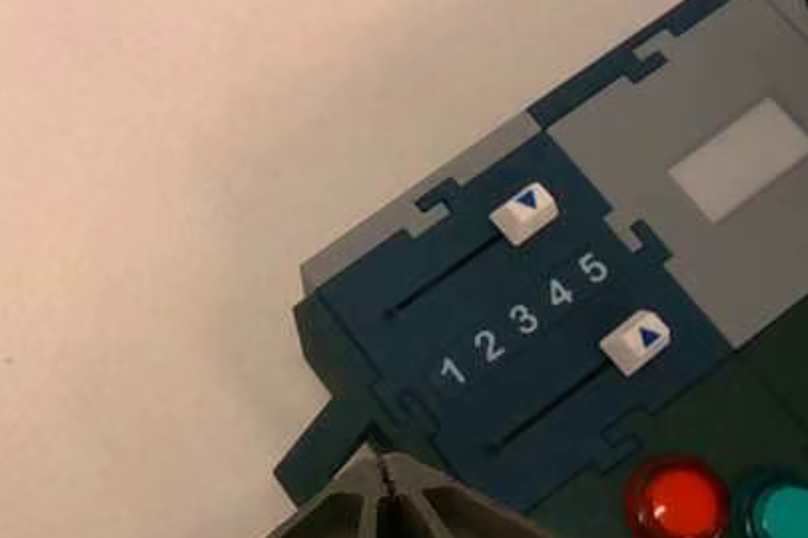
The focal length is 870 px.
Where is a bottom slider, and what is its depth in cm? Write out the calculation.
Position in the image: (637, 343)
Opposite edges: (612, 361), (663, 319)
Apparent span = sqrt((663 - 612)^2 + (361 - 319)^2) = 66 px
Actual span: about 2.0 cm
Distance = focal length * actual span / apparent span = 870 * 2.0 / 66 = 26.4 cm
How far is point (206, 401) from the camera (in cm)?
37.0
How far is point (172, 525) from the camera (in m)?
0.358
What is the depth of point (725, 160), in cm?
29.9
